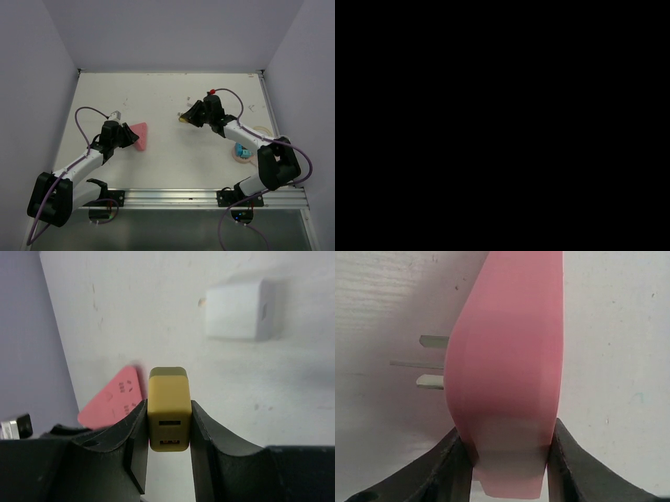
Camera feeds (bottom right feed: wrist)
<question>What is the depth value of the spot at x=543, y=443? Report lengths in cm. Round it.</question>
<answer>11 centimeters</answer>
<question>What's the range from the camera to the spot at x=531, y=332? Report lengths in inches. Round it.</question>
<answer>4 inches</answer>
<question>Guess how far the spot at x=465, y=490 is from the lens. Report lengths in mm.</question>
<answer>121 millimeters</answer>
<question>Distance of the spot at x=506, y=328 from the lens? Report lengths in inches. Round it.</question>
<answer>4 inches</answer>
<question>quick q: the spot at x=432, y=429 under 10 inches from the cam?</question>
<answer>yep</answer>
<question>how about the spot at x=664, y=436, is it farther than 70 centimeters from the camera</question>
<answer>nope</answer>
